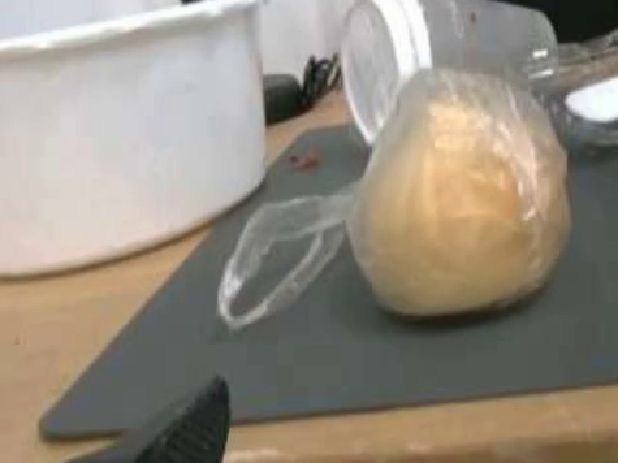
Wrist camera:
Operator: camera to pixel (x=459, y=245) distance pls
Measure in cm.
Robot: Around 21.0 cm.
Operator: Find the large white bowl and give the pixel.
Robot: (x=70, y=145)
